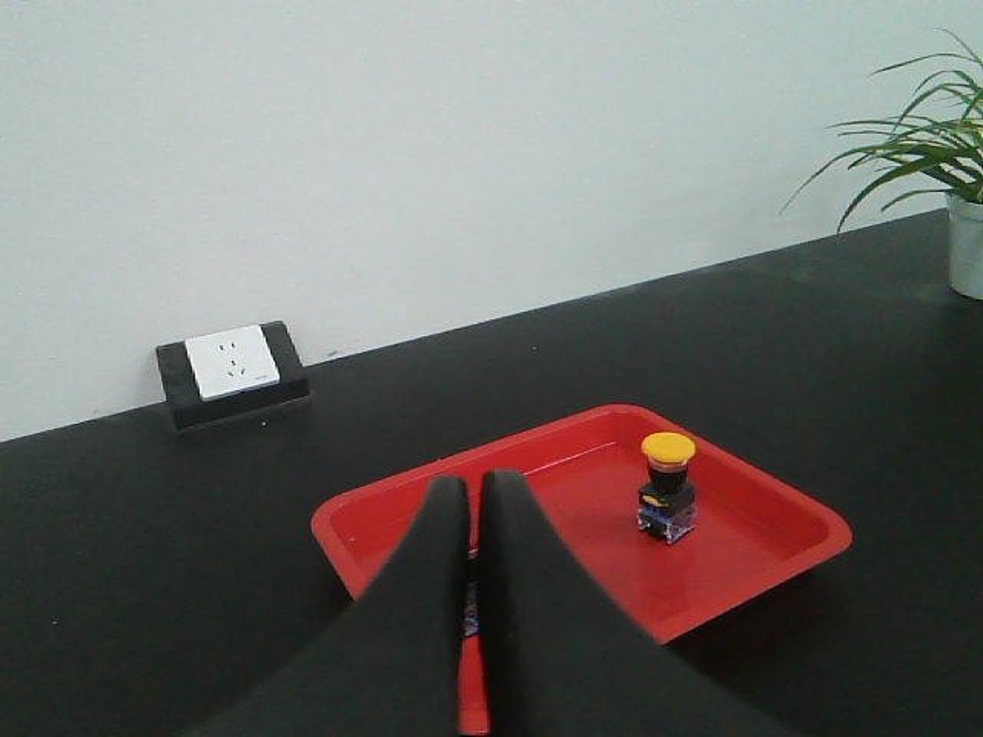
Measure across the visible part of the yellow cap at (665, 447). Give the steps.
Physical size ~ 3.9 cm
Edges: (641, 447), (695, 447)
Size in pixels = 695 - 641 = 54 px
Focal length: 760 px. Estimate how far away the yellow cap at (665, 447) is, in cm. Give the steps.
Distance = focal length * physical size / size in pixels = 760 * 3.9 / 54 = 54.9 cm
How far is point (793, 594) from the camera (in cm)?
52.2
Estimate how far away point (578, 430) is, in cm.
70.6
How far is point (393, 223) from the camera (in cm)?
96.3
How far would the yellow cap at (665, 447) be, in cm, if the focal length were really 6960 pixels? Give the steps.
Distance = focal length * physical size / size in pixels = 6960 * 3.9 / 54 = 502.7 cm
